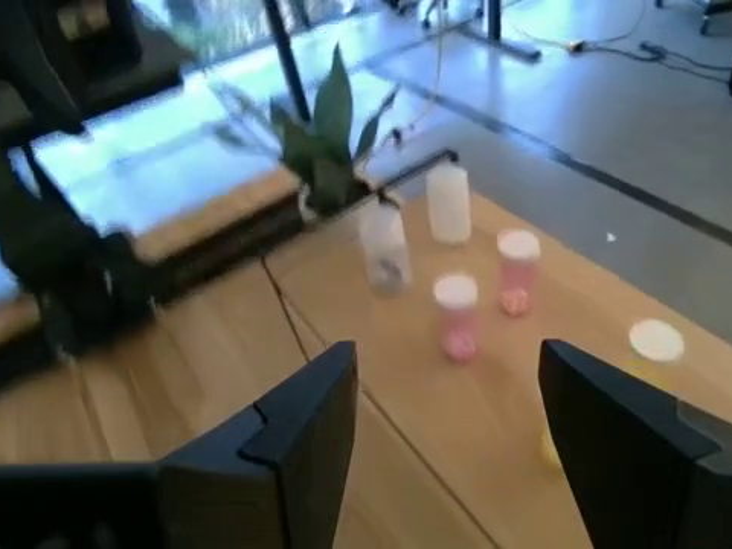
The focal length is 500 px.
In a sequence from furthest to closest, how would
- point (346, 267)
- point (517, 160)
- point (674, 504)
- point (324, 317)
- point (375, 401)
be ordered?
1. point (517, 160)
2. point (346, 267)
3. point (324, 317)
4. point (375, 401)
5. point (674, 504)

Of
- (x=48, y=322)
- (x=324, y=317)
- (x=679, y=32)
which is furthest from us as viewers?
(x=679, y=32)

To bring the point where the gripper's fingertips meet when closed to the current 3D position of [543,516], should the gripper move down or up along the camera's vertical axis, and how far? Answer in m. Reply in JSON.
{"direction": "down", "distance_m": 0.108}

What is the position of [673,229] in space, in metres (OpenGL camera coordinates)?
(1.126, 0.165, -1.712)

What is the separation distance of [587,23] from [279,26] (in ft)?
6.739

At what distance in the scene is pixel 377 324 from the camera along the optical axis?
36.5 cm

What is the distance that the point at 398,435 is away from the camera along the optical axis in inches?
12.03

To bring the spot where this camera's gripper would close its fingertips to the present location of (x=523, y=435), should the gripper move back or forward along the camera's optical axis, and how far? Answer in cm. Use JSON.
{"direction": "forward", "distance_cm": 17.6}

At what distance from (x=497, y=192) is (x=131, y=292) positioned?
1711 millimetres

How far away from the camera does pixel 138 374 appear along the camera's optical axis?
57.1cm

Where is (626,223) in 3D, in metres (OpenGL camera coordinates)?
(0.980, 0.192, -1.778)

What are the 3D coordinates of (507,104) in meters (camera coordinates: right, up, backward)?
(0.752, 0.902, -2.566)

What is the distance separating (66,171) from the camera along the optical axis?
2839 millimetres

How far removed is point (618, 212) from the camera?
6.015ft

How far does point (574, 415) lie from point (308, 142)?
0.462 m

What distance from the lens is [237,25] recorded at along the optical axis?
3330mm

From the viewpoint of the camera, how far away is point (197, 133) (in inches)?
115.28

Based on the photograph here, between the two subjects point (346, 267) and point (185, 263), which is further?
point (185, 263)

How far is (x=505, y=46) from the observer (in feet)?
10.069

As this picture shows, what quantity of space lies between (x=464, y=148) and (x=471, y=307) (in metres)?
2.192

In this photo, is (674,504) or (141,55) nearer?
(674,504)

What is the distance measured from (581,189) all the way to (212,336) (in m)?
1.798

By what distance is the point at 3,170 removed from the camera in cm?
52.4

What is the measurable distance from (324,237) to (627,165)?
1.870 metres

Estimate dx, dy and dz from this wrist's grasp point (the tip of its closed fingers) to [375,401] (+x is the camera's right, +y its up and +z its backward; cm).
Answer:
(-1.3, -6.4, -21.2)

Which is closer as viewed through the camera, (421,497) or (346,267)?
(421,497)

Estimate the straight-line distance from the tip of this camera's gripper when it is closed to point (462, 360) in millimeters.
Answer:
226
